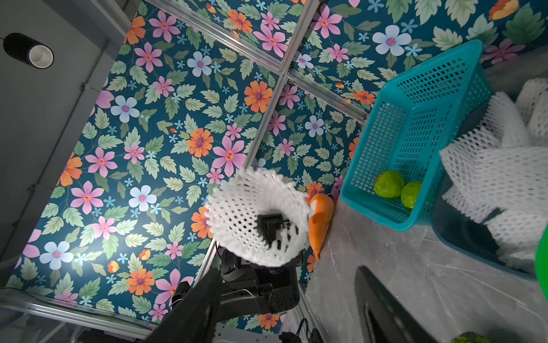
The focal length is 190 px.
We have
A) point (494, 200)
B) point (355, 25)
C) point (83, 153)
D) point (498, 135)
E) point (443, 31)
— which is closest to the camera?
point (494, 200)

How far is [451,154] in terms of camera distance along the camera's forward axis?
0.30m

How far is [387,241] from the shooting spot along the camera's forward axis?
0.49 meters

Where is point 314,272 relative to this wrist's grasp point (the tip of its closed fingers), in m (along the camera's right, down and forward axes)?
(0.122, 0.329, 0.650)

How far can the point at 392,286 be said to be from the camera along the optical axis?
43.1 centimetres

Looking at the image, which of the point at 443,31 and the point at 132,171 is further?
the point at 132,171

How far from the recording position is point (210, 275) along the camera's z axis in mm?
90

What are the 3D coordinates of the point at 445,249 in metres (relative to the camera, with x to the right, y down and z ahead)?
(0.304, 0.145, 0.359)

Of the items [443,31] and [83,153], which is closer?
[443,31]

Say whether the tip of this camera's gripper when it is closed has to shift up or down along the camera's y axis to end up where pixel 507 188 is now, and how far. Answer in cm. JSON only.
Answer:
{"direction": "up", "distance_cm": 2.4}

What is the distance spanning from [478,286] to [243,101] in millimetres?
772

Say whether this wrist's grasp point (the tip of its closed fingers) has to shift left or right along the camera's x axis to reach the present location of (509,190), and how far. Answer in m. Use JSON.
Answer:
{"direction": "right", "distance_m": 0.296}

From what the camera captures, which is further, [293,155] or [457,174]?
[293,155]

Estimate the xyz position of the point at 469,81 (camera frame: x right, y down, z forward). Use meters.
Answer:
(0.313, -0.134, 0.322)

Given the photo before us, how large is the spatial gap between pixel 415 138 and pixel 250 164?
535 millimetres

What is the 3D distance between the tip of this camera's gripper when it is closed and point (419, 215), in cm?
32.9

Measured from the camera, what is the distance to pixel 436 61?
0.41 metres

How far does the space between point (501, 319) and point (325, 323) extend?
0.44 m

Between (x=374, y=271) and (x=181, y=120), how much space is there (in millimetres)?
772

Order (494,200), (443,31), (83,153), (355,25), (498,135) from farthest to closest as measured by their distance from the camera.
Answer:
(83,153)
(355,25)
(443,31)
(498,135)
(494,200)

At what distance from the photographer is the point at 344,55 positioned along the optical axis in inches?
22.45

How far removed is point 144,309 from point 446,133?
103.9 centimetres

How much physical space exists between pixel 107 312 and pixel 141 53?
34.37 inches

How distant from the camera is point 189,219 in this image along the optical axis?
0.73m

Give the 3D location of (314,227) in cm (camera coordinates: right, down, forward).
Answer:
(12.0, 21.2, 72.7)

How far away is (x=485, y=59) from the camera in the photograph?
16.19 inches

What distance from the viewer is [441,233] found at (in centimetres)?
31.4
